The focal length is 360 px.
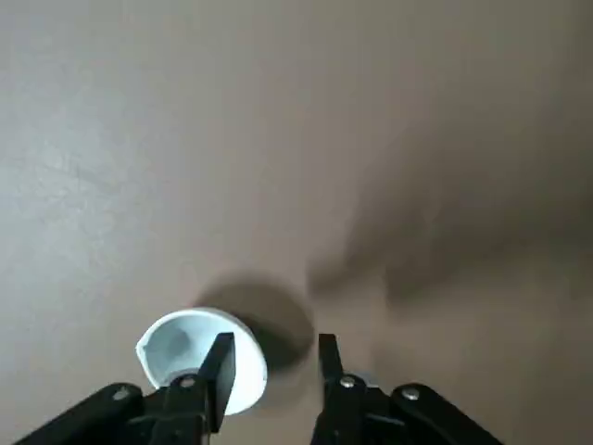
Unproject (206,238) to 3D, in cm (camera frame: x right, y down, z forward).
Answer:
(-4.5, 0.7, 17.8)

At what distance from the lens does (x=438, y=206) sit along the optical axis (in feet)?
0.521

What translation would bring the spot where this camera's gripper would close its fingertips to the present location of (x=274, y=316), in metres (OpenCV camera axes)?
(-0.004, -0.006, 0.035)

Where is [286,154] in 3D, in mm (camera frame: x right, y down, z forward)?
(-5, -31, 158)

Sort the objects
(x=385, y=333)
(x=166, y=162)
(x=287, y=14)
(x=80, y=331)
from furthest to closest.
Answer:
(x=80, y=331) > (x=385, y=333) > (x=166, y=162) > (x=287, y=14)

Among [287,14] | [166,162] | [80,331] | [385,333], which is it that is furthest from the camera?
[80,331]

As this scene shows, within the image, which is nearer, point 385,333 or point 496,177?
point 496,177

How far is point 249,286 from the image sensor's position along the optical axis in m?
0.185

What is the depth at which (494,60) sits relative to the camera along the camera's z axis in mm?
136

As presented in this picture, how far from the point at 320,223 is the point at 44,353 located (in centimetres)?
19.3

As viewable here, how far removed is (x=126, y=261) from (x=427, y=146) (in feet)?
0.521

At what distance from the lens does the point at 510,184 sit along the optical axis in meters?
0.152

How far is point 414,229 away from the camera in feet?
0.539

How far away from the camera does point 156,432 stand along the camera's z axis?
0.259 ft

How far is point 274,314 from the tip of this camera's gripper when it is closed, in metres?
0.035

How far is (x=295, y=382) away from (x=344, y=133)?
0.142m

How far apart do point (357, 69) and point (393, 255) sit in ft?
0.275

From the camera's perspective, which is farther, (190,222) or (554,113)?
(190,222)

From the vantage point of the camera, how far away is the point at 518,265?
16.5cm

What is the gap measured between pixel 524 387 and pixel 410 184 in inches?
5.13

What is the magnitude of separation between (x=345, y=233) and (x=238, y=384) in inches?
3.89

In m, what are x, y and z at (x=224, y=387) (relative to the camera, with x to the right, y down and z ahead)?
(-0.026, 0.058, 0.127)

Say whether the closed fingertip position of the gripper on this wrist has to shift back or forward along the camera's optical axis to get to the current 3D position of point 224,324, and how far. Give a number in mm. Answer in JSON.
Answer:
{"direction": "forward", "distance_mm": 22}

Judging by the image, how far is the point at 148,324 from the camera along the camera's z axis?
7.96 inches

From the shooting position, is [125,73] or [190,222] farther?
[190,222]

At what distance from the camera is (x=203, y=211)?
0.173m

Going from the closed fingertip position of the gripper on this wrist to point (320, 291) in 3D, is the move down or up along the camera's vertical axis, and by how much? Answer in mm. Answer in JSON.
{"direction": "up", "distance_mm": 20}
